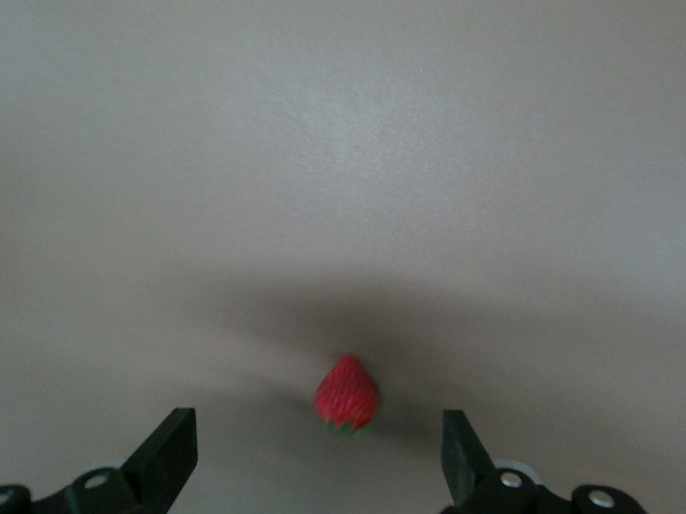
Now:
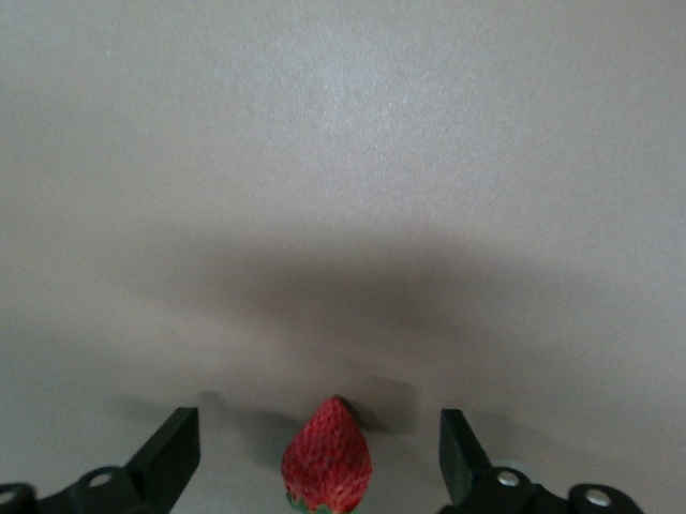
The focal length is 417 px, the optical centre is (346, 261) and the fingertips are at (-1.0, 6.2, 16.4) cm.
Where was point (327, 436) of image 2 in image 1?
[344, 378]
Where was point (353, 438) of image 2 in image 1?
[363, 379]
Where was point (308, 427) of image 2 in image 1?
[331, 374]
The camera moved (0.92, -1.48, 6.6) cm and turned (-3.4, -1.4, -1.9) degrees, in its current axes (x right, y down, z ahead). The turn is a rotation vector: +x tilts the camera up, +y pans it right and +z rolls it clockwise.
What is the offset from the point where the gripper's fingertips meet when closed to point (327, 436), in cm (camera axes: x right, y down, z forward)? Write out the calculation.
Match in image 1: (344, 378)
Lens distortion: small
Corrected for the turn = (344, 378) rotated by (3.4, 1.4, 1.9) degrees = (351, 352)
Parallax in y = 352 - 436 = -84 px
Pixels from centre = 352 - 261 = 91 px
Depth = (focal length * move down - pixels from centre * move ahead) / parallax = (417 * (-1.48) - 91 * 6.6) / (-84) = (-617.16 - 600.6) / (-84) = -1217.76 / (-84) = 14.5 cm
Right of the camera = (x - centre x) * depth / focal length = (327 - 346) * 14.5 / 417 = -0.7 cm
Down from the camera = (y - centre y) * depth / focal length = (436 - 261) * 14.5 / 417 = 6.1 cm
From the fingertips = (right, down, depth) - fingertips = (-0.7, 6.1, 14.5) - (-1.0, 6.2, 16.4) = (0.3, -0.1, -1.9) cm
Between the fingers? yes
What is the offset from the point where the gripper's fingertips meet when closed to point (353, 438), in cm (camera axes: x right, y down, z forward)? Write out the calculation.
Match in image 1: (363, 379)
Lens distortion: small
Corrected for the turn = (363, 379) rotated by (3.4, 1.4, 1.9) degrees = (369, 353)
Parallax in y = 353 - 438 = -85 px
Pixels from centre = 353 - 261 = 92 px
Depth = (focal length * move down - pixels from centre * move ahead) / parallax = (417 * (-1.48) - 92 * 6.6) / (-85) = (-617.16 - 607.2) / (-85) = -1224.36 / (-85) = 14.4 cm
Right of the camera = (x - centre x) * depth / focal length = (353 - 346) * 14.4 / 417 = 0.2 cm
Down from the camera = (y - centre y) * depth / focal length = (438 - 261) * 14.4 / 417 = 6.1 cm
From the fingertips = (right, down, depth) - fingertips = (0.2, 6.1, 14.4) - (-1.0, 6.2, 16.4) = (1.2, -0.1, -2.0) cm
Between the fingers? yes
